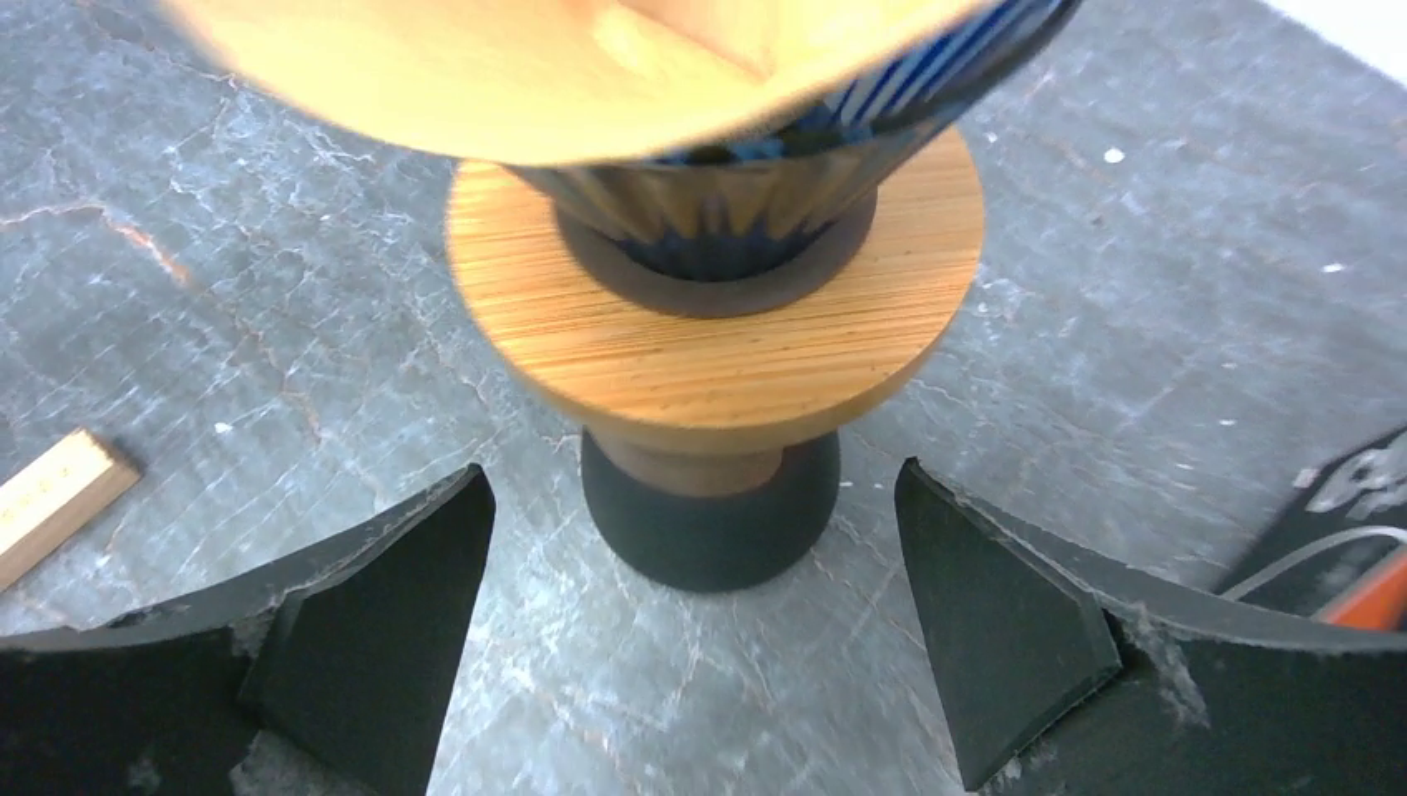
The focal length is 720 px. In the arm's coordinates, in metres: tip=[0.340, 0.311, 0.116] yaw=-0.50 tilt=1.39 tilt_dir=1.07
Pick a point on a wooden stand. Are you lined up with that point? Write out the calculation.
Wooden stand: pixel (710, 402)
Where the gripper would land if lowered vertically: (692, 480)
Offset right in the image ≈ 0.004 m
Offset up in the image ≈ -0.003 m
Image right, in the arm's axes = (cos(yaw), sin(yaw)) = (cos(-0.50), sin(-0.50)) = (0.878, -0.479)
Image up, in the arm's axes = (-sin(yaw), cos(yaw)) = (0.479, 0.878)
Move = offset right × image right + offset up × image up = 0.004 × (0.878, -0.479) + (-0.003) × (0.479, 0.878) = (0.002, -0.005) m
Goal = tip + move = (0.340, 0.311) + (0.002, -0.005) = (0.342, 0.306) m
Distance to move = √(0.002² + (-0.005)²) = 0.005 m
Lined up (within 0.02 m)? 0.005 < 0.02, so yes
